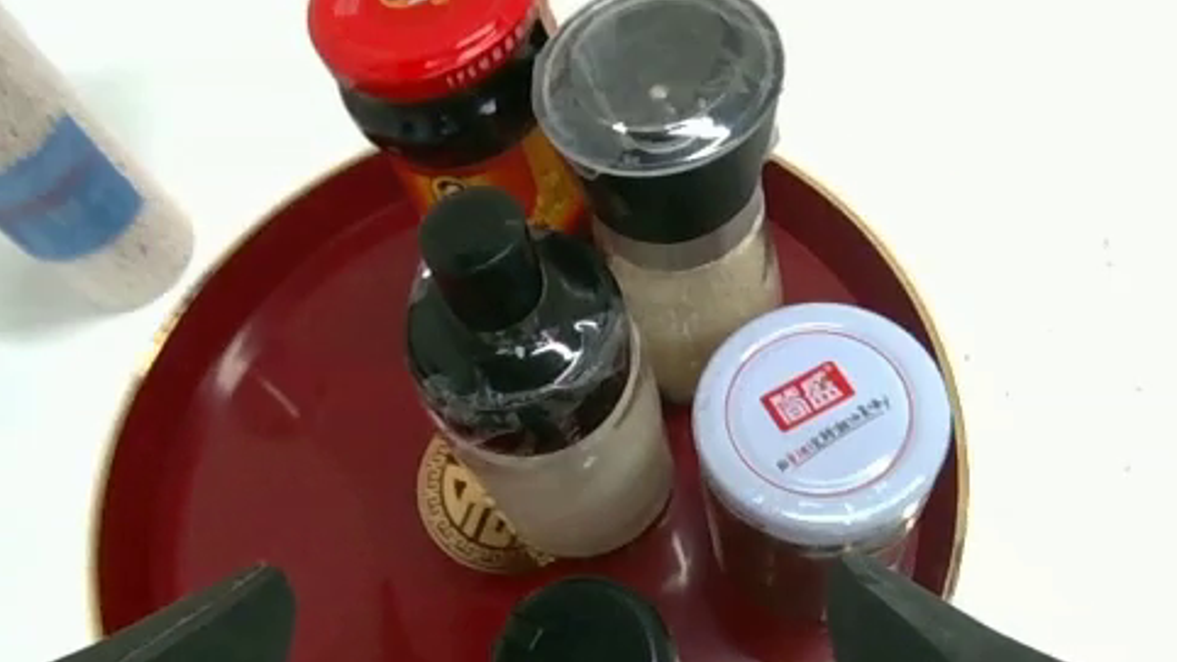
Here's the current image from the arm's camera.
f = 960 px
<question>Checking: how far is the white-capped jar near column 819, row 411 from my camera right now? Answer in a sentence.</question>
<answer>Its depth is about 23.2 centimetres.</answer>
<question>For a 10 centimetres opening, is the black-capped bottle near column 531, row 374 narrow enough?</question>
<answer>yes</answer>
<question>Could you check which is nearer to the camera, the round red plate or the black-capped bottle near column 531, row 374? Answer in a sentence.</question>
<answer>That's the black-capped bottle.</answer>
<question>the depth at the red-capped jar near column 428, row 15? Answer in a sentence.</question>
<answer>The depth is 25.3 centimetres.</answer>
